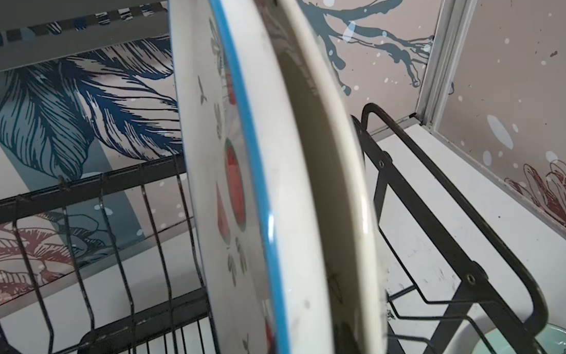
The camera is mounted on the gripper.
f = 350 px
How far does the camera sit from the patterned white plate seen at x=246, y=137 in centimetres? Reply in plain English.
=> In camera coordinates, the patterned white plate seen at x=246, y=137 has a depth of 6.5 cm.
Does pixel x=501, y=104 or pixel x=218, y=5 sit farther from the camera? Reply in plain English.
=> For pixel x=501, y=104 versus pixel x=218, y=5, the deeper object is pixel x=501, y=104.
Which is the far one, pixel x=84, y=30 or pixel x=18, y=282? Reply in plain English.
=> Of pixel x=84, y=30 and pixel x=18, y=282, the more remote from the camera is pixel x=18, y=282.
